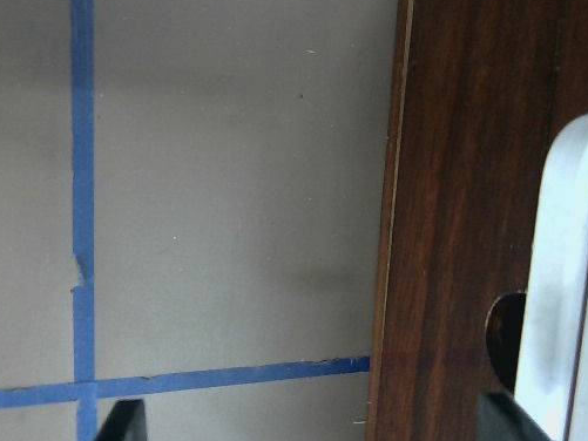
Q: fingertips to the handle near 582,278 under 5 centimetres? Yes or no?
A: no
